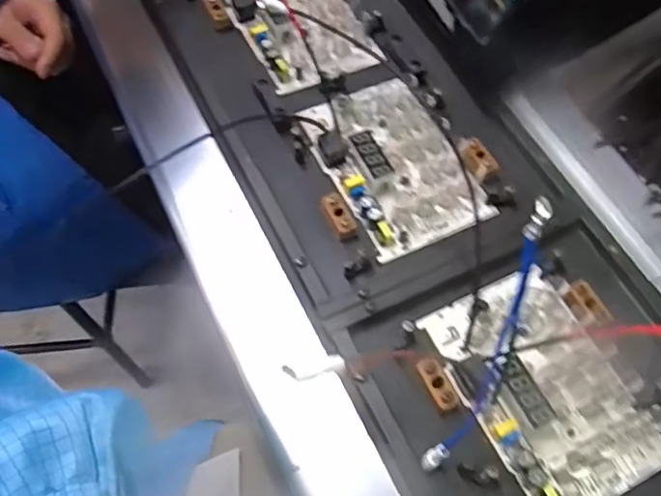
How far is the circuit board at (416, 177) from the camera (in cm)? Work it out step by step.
Endpoints: (344, 95), (434, 243)
Actual size ~ 12.0 cm
Size in the image = sqrt((434 - 344)**2 + (243 - 95)**2) = 173 px
Focal length ~ 580 px
Depth = focal length * actual size / size in the image = 580 * 12.0 / 173 = 40.2 cm
